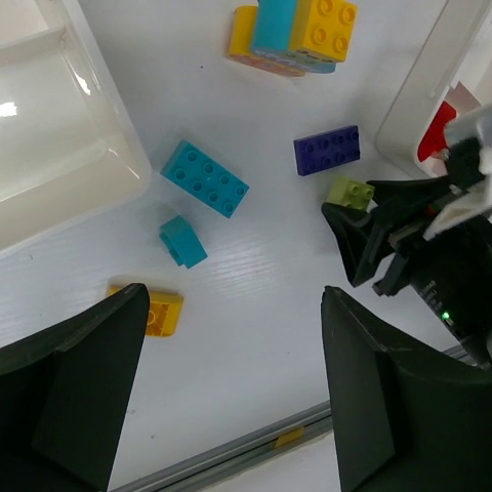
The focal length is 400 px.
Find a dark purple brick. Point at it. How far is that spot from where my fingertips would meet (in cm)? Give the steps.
Where the fingertips would meet: at (227, 294), depth ~ 14.9 cm
Dark purple brick: at (331, 149), depth ~ 36.1 cm
Ahead = object depth - fingertip depth = 36.1 - 14.9 = 21.2 cm
Right of the fingertips ~ 8.5 cm
Down from the fingertips ~ -10.7 cm
Total distance = sqrt(ahead**2 + right**2 + down**2) = sqrt(21.2**2 + 8.5**2 + (-10.7)**2) = 25.2 cm
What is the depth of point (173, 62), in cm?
29.4
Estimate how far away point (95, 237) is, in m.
0.310
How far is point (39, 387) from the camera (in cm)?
7.5
